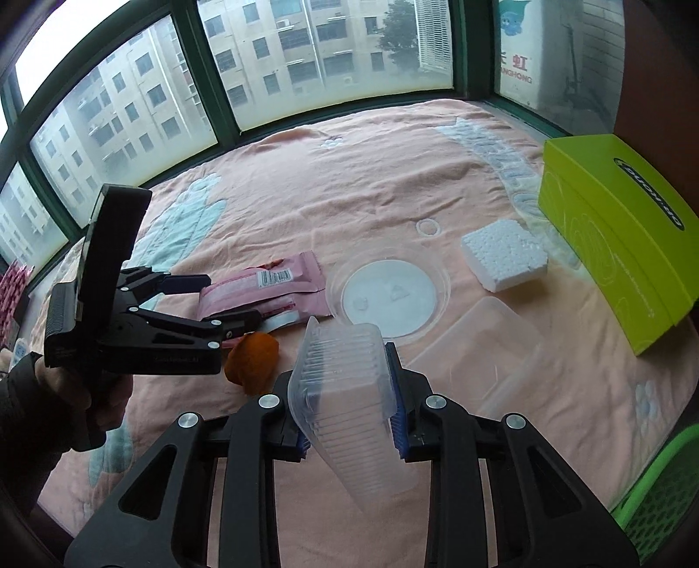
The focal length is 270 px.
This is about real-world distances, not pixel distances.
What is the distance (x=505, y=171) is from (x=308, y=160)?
0.29m

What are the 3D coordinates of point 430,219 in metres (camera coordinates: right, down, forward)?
(0.079, -0.063, 0.260)

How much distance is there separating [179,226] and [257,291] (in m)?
0.25

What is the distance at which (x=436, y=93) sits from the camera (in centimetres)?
53.5

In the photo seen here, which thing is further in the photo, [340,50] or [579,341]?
[340,50]

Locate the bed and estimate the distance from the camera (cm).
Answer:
(350,175), 33.6 cm

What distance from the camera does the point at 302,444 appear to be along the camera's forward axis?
0.07m

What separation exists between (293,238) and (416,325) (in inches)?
6.26

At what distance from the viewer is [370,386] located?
8.3 centimetres

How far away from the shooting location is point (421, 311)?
0.20m

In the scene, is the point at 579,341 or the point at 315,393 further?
the point at 579,341

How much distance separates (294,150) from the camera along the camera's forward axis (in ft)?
1.41

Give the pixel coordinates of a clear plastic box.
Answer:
(341, 376)

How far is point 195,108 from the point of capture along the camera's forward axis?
0.44 metres

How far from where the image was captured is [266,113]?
19.98 inches

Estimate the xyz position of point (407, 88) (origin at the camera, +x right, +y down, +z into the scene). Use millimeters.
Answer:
(138, -483, 533)

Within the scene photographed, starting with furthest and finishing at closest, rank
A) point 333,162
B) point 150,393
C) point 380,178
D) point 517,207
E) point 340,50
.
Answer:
1. point 340,50
2. point 333,162
3. point 380,178
4. point 517,207
5. point 150,393

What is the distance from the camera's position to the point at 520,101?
47.8 cm

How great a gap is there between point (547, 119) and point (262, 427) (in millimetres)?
680
